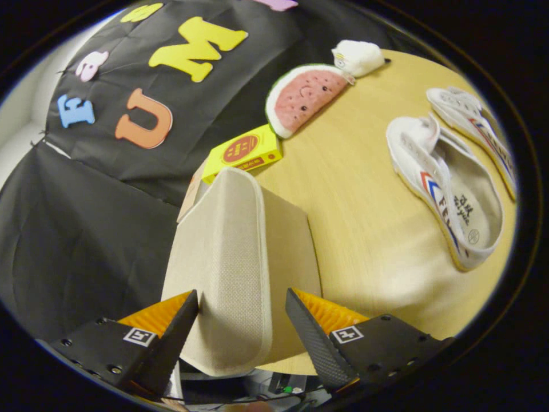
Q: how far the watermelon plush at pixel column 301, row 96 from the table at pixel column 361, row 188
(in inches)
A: 12.2 in
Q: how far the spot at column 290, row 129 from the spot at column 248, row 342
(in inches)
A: 20.1 in
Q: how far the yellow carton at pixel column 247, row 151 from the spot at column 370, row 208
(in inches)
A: 15.3 in
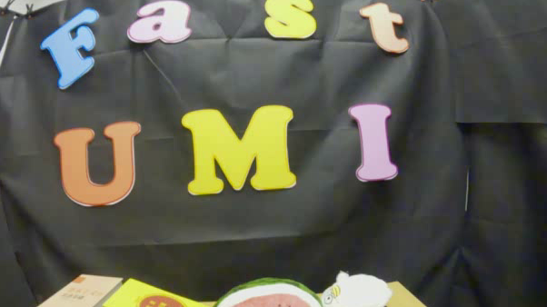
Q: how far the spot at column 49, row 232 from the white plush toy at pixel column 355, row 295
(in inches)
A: 41.2 in
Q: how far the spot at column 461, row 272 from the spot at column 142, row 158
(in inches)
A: 52.7 in
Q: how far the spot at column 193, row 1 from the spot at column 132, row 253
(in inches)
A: 42.3 in
